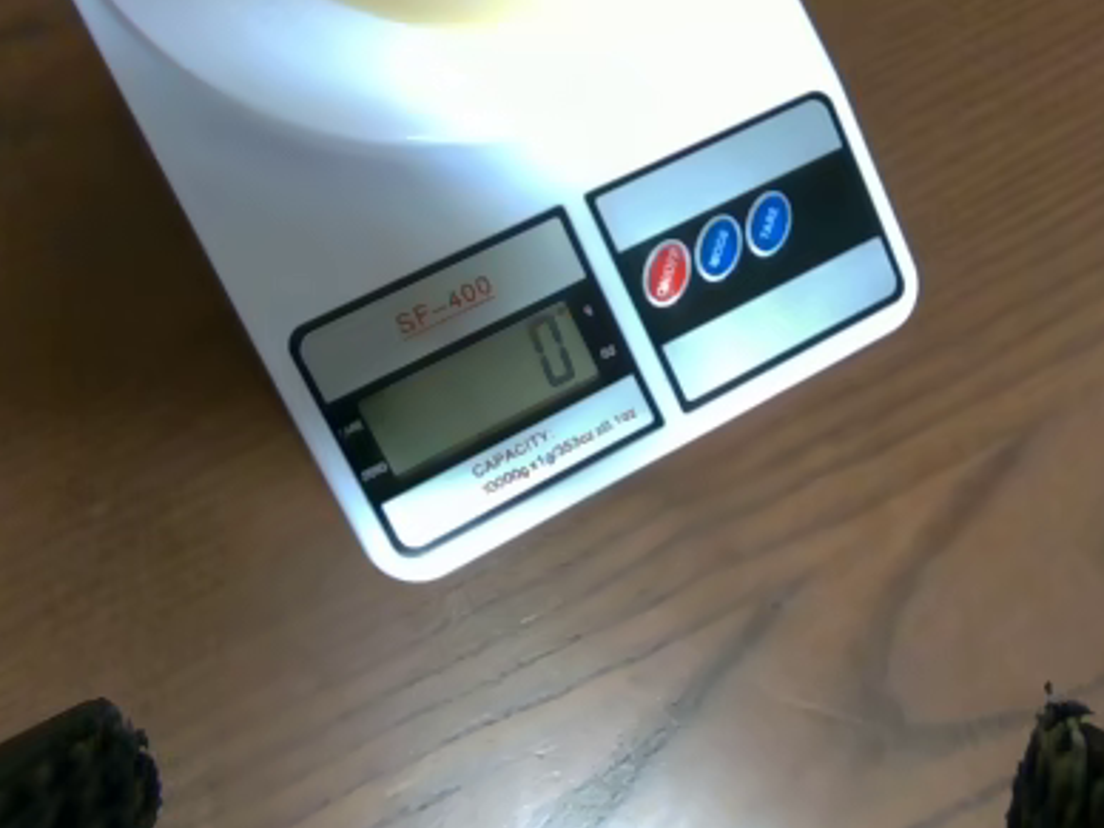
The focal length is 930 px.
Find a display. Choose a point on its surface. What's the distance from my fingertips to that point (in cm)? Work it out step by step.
Where the fingertips would meet: pixel (587, 772), depth ~ 9.5 cm
Display: pixel (439, 411), depth ~ 20.3 cm
Forward = object depth - fingertip depth = 20.3 - 9.5 = 10.8 cm
Right of the fingertips ~ -3.3 cm
Down from the fingertips ~ -4.1 cm
Total distance = sqrt(forward**2 + right**2 + down**2) = sqrt(10.8**2 + (-3.3)**2 + (-4.1)**2) = 12.0 cm
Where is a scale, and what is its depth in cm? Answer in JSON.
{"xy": [536, 203], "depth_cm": 20.7}
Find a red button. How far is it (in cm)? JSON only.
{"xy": [667, 263], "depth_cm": 21.6}
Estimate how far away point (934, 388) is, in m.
0.25
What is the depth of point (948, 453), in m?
0.25
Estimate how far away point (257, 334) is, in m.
0.19
